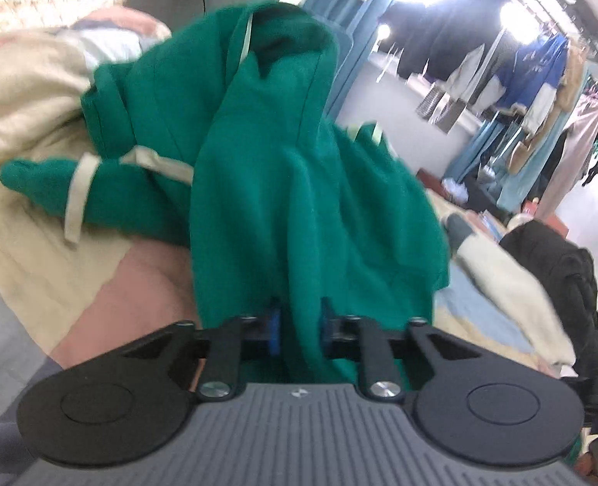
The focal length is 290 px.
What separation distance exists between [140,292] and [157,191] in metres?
0.084

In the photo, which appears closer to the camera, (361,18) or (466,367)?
(466,367)

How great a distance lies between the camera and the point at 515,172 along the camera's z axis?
1.408 meters

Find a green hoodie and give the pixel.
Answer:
[286, 175]

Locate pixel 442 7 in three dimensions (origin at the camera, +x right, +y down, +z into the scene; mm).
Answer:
(724, -1184, 961)

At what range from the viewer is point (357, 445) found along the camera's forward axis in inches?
1.72

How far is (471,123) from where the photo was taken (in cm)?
213.8

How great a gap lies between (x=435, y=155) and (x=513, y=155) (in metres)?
1.084

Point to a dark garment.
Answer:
(557, 272)

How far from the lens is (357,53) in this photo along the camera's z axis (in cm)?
190.0

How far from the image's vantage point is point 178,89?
0.262m

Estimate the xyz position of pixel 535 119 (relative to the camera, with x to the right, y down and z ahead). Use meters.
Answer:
(1.186, -0.614, 0.997)

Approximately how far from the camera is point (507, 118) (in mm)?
1304

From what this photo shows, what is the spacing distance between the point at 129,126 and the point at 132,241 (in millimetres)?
115

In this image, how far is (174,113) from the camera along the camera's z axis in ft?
0.821

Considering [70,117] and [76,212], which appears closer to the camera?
[76,212]

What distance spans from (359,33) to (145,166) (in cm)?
229.1

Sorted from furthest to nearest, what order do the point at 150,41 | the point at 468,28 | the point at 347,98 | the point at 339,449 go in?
the point at 347,98 → the point at 468,28 → the point at 150,41 → the point at 339,449

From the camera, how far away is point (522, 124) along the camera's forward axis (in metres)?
1.077
